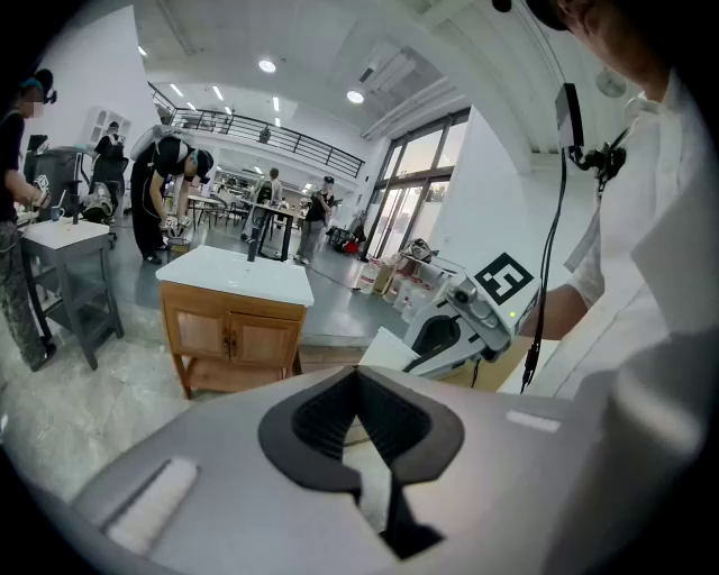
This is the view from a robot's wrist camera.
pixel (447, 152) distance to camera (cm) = 279.5
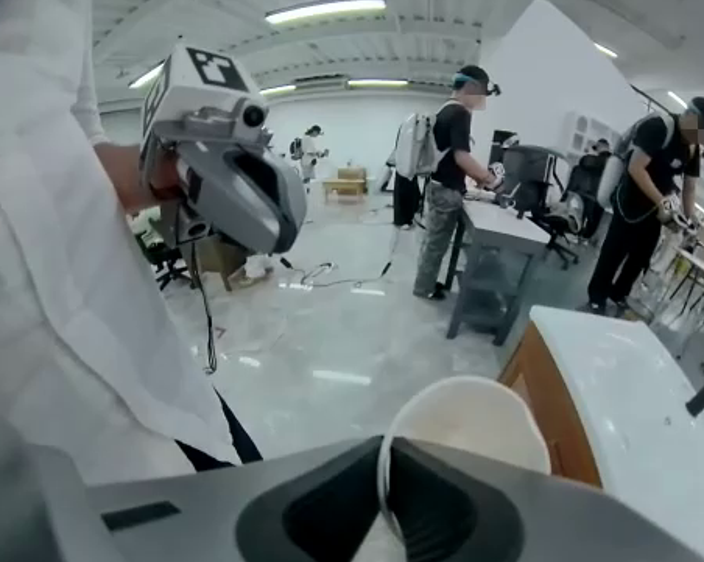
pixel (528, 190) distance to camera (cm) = 203.8
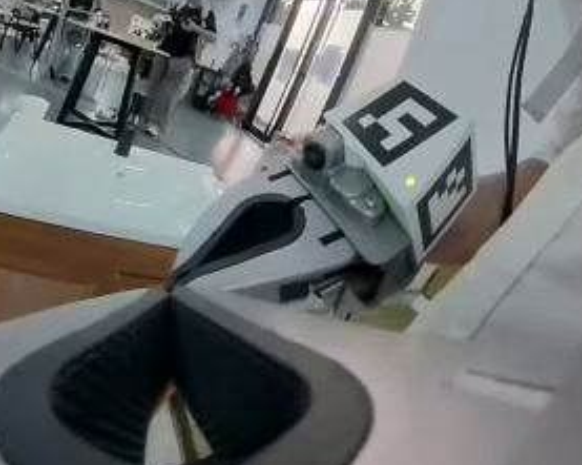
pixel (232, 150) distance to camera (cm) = 332.9
